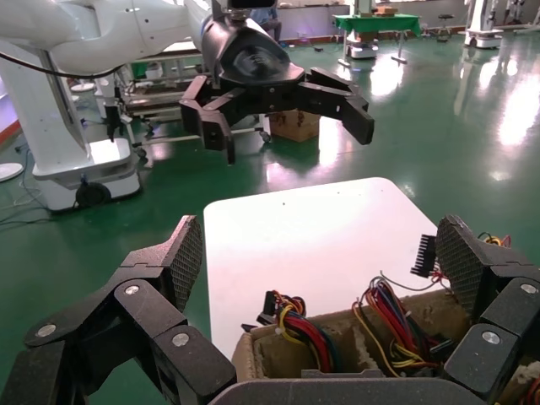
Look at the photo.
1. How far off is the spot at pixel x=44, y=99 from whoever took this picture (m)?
1.966 meters
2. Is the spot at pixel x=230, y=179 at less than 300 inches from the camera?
yes
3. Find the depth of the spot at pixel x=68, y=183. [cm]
237.4 centimeters
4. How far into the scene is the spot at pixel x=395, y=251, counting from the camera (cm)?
85.4 centimeters
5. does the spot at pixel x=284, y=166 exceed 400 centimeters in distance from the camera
no
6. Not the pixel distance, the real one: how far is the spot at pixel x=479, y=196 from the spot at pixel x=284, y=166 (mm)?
1361 millimeters
